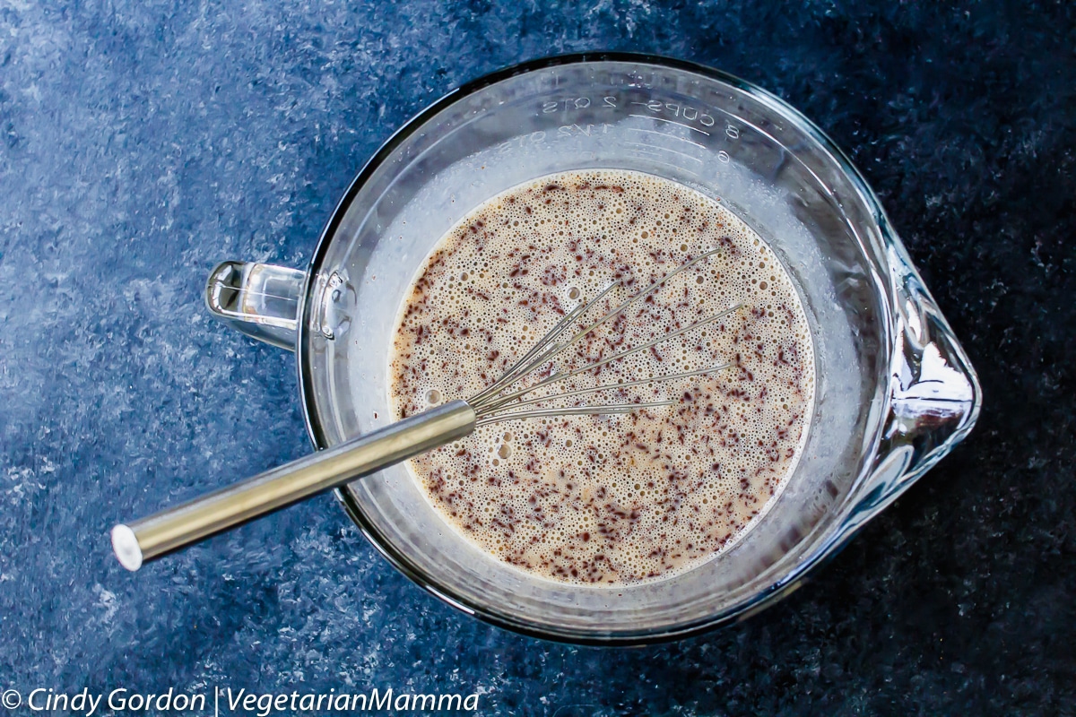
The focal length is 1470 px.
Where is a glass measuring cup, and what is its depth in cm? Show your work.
Position in the image: (712, 156)
Opposite edges: (217, 269), (976, 387)
Size in pixels = sqrt((976 - 217)**2 + (387 - 269)**2) = 768 px
Physical size ~ 27.8 cm
Distance = focal length * physical size / size in pixels = 1470 * 27.8 / 768 = 53.2 cm
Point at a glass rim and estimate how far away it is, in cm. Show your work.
Position in the image: (322, 438)
Opposite edges: (542, 636), (576, 56)
Size in pixels = sqrt((576 - 542)**2 + (636 - 56)**2) = 581 px
Physical size ~ 19.9 cm
Distance = focal length * physical size / size in pixels = 1470 * 19.9 / 581 = 50.3 cm
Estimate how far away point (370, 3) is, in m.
0.595
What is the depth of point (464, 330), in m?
0.555
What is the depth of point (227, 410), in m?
0.596
